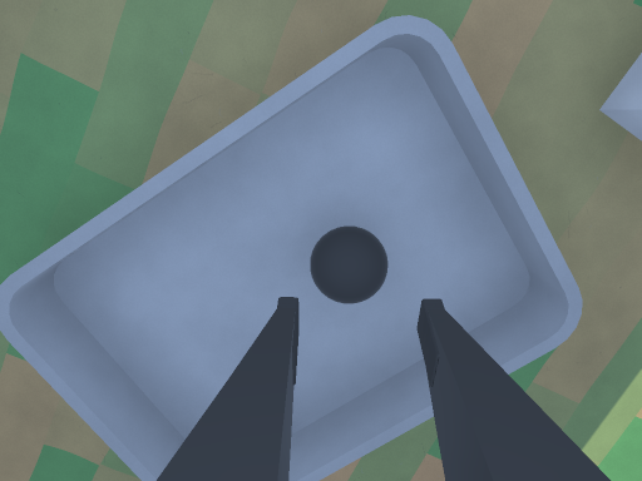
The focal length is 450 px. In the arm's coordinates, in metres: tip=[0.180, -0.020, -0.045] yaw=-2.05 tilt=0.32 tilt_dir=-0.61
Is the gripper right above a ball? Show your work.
Ball: pixel (349, 264)
Going straight down, the gripper lands at: (346, 268)
Error right in the image ≈ 0.001 m
Error up in the image ≈ 0.002 m
Image right, in the arm's axes = (cos(yaw), sin(yaw)) = (cos(-2.05), sin(-2.05)) = (-0.461, -0.887)
Image up, in the arm's axes = (-sin(yaw), cos(yaw)) = (0.887, -0.461)
Move = error right × image right + error up × image up = 0.001 × (-0.461, -0.887) + 0.002 × (0.887, -0.461) = (0.001, -0.002) m
Target = tip + move = (0.180, -0.020) + (0.001, -0.002) = (0.181, -0.022) m
Distance to move = √(0.001² + (-0.002)²) = 0.002 m
Lined up (within 0.02 m)? 0.002 < 0.02, so yes
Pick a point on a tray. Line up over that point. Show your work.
Tray: pixel (253, 239)
Going straight down, the gripper lands at: (346, 268)
Error right in the image ≈ -0.047 m
Error up in the image ≈ 0.002 m
Image right, in the arm's axes = (cos(yaw), sin(yaw)) = (cos(-2.05), sin(-2.05)) = (-0.461, -0.887)
Image up, in the arm's axes = (-sin(yaw), cos(yaw)) = (0.887, -0.461)
Move = error right × image right + error up × image up = -0.047 × (-0.461, -0.887) + 0.002 × (0.887, -0.461) = (0.023, 0.041) m
Target = tip + move = (0.180, -0.020) + (0.023, 0.041) = (0.203, 0.021) m
Distance to move = √(0.023² + 0.041²) = 0.047 m
Lined up before moving (within 0.02 m)? 0.047 ≥ 0.02, so no
